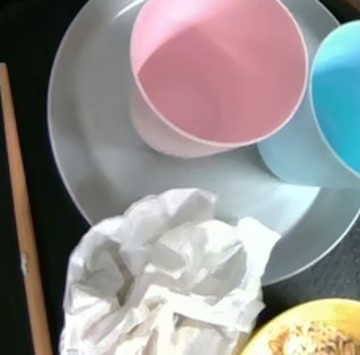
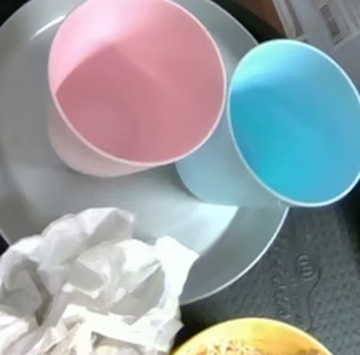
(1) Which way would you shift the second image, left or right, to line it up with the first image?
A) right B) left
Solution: A)
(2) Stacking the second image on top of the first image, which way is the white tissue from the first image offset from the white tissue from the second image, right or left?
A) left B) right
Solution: B)
